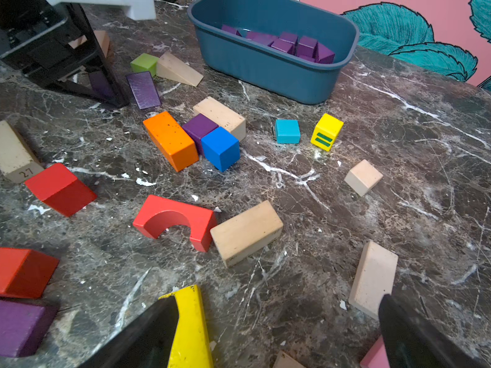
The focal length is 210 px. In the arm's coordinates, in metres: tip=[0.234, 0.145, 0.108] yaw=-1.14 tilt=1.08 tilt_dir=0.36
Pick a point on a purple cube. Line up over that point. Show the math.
Purple cube: pixel (200, 125)
Going straight down, the gripper lands at: (261, 326)
Gap right in the image ≈ -0.081 m
Gap up in the image ≈ 0.181 m
Image right, in the arm's axes = (cos(yaw), sin(yaw)) = (cos(-1.14), sin(-1.14)) = (0.418, -0.909)
Image up, in the arm's axes = (-sin(yaw), cos(yaw)) = (0.909, 0.418)
Move = gap right * image right + gap up * image up = -0.081 * (0.418, -0.909) + 0.181 * (0.909, 0.418) = (0.131, 0.149) m
Goal = tip + move = (0.234, 0.145) + (0.131, 0.149) = (0.365, 0.294) m
Length of the move = sqrt(0.131^2 + 0.149^2) = 0.198 m
Already lined up (within 0.02 m)? 0.198 >= 0.02, so no
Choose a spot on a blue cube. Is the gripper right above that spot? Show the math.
Blue cube: pixel (220, 147)
Going straight down, the gripper lands at: (261, 326)
Gap right in the image ≈ -0.053 m
Gap up in the image ≈ 0.152 m
Image right, in the arm's axes = (cos(yaw), sin(yaw)) = (cos(-1.14), sin(-1.14)) = (0.418, -0.909)
Image up, in the arm's axes = (-sin(yaw), cos(yaw)) = (0.909, 0.418)
Move = gap right * image right + gap up * image up = -0.053 * (0.418, -0.909) + 0.152 * (0.909, 0.418) = (0.116, 0.112) m
Goal = tip + move = (0.234, 0.145) + (0.116, 0.112) = (0.350, 0.257) m
Length of the move = sqrt(0.116^2 + 0.112^2) = 0.161 m
Lined up (within 0.02 m)? 0.161 >= 0.02, so no
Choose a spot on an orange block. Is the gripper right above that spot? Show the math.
Orange block: pixel (169, 137)
Going straight down, the gripper lands at: (261, 326)
Gap right in the image ≈ -0.110 m
Gap up in the image ≈ 0.161 m
Image right, in the arm's axes = (cos(yaw), sin(yaw)) = (cos(-1.14), sin(-1.14)) = (0.418, -0.909)
Image up, in the arm's axes = (-sin(yaw), cos(yaw)) = (0.909, 0.418)
Move = gap right * image right + gap up * image up = -0.110 * (0.418, -0.909) + 0.161 * (0.909, 0.418) = (0.100, 0.167) m
Goal = tip + move = (0.234, 0.145) + (0.100, 0.167) = (0.334, 0.312) m
Length of the move = sqrt(0.100^2 + 0.167^2) = 0.195 m
Lined up (within 0.02 m)? 0.195 >= 0.02, so no
